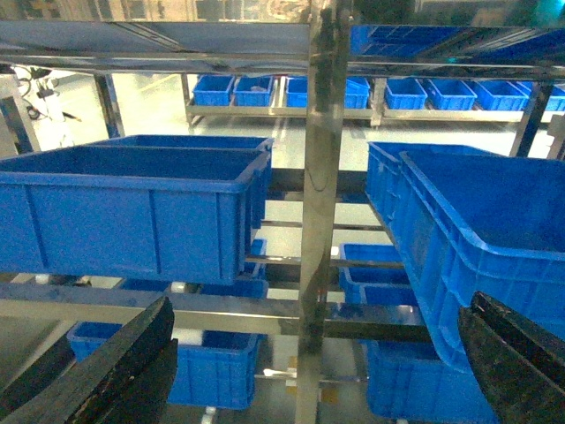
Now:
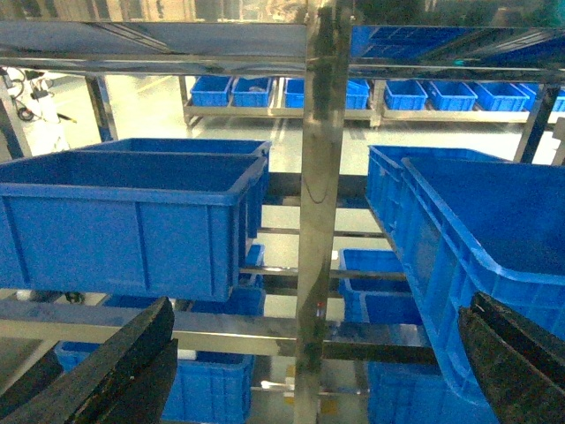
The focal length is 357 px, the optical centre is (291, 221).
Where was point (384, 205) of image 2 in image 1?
[383, 198]
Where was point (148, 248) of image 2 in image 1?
[160, 234]
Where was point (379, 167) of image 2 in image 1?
[378, 162]
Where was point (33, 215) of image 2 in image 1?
[53, 203]
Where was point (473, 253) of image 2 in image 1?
[462, 232]
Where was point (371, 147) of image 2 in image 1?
[370, 144]
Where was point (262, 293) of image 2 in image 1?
[265, 284]
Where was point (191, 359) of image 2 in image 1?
[197, 345]
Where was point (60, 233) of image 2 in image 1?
[77, 220]
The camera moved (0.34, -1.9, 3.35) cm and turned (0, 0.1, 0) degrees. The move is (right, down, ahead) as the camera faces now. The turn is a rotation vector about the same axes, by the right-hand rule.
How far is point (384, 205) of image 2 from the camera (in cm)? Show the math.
In image 1: (383, 198)
Lens distortion: small
With the camera's turn undone = (383, 198) rotated by (0, -0.1, 0) degrees = (382, 198)
Shift in y = 198 - 205 = -7 px, too small to triangulate
Depth ≈ 84.7 cm
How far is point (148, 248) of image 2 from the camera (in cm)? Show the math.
In image 1: (160, 234)
Lens distortion: small
With the camera's turn undone = (160, 234) rotated by (0, -0.1, 0) degrees = (159, 234)
Shift in y = 234 - 248 = -14 px
Pixels from centre = 234 - 221 = 13 px
Depth = (focal length · move down - pixels from centre · move ahead) / shift = (357 · (-1.9) - 13 · 3.35) / (-14) = (-678.3 - 43.55) / (-14) = -721.85 / (-14) = 51.6 cm
